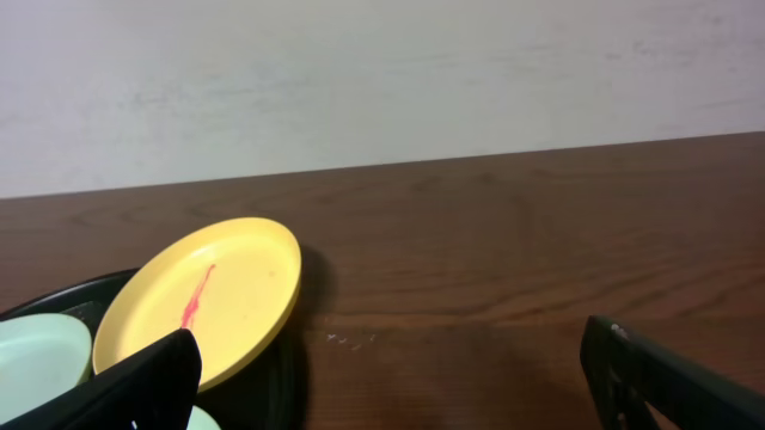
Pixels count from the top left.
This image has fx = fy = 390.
Prompt: you're the gripper. is the yellow plate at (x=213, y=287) less than 54 cm from your fingertips? Yes or no?
Response: Yes

